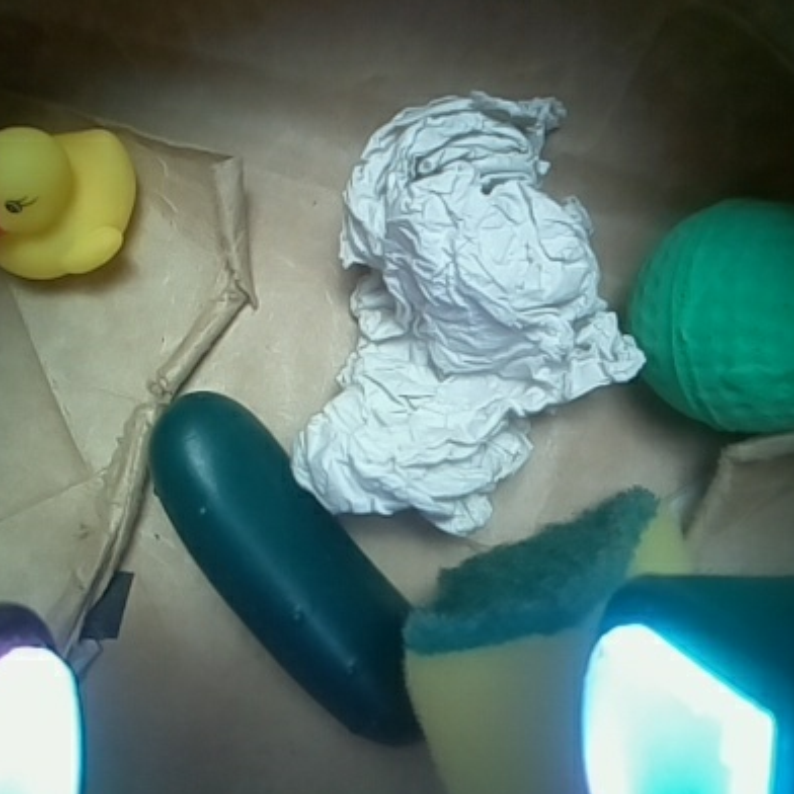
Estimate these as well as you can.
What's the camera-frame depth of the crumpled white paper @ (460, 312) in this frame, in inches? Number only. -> 4.2
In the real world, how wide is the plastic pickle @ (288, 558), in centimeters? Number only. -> 2.4
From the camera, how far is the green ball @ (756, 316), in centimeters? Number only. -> 10.1
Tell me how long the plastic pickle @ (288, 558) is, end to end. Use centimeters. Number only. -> 7.0
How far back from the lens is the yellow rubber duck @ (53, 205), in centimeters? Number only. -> 12.5
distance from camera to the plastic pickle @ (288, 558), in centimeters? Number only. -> 11.6
